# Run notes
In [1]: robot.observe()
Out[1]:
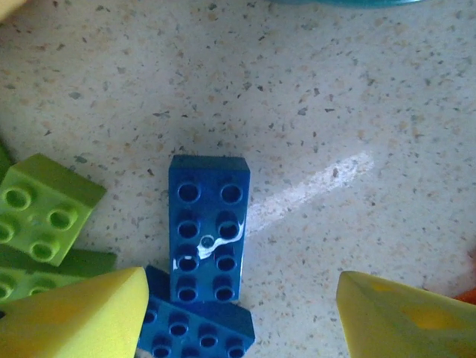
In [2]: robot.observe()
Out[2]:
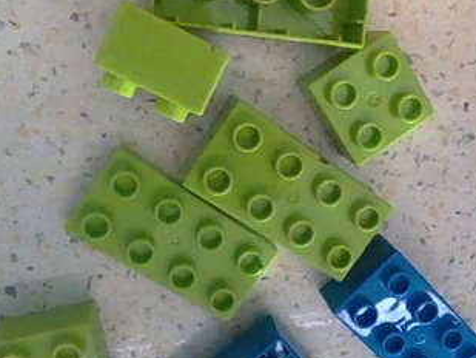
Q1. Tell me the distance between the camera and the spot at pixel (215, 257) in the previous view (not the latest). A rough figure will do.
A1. 12 cm

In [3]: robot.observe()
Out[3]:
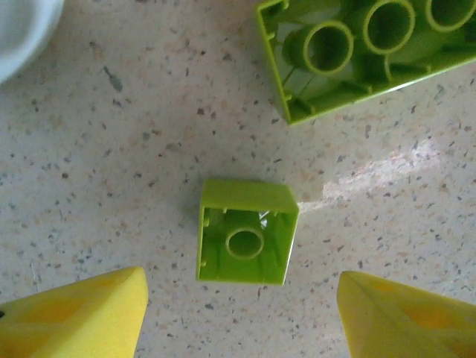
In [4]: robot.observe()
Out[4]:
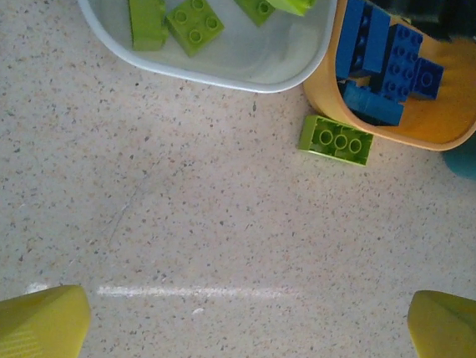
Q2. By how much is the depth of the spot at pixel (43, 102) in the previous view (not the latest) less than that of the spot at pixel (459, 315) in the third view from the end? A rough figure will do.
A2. 11 cm

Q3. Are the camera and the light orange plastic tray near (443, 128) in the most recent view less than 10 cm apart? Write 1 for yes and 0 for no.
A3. 0

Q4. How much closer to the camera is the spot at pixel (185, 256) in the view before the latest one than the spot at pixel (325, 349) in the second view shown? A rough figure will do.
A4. 10 cm

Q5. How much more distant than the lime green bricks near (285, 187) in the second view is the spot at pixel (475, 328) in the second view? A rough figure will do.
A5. 4 cm

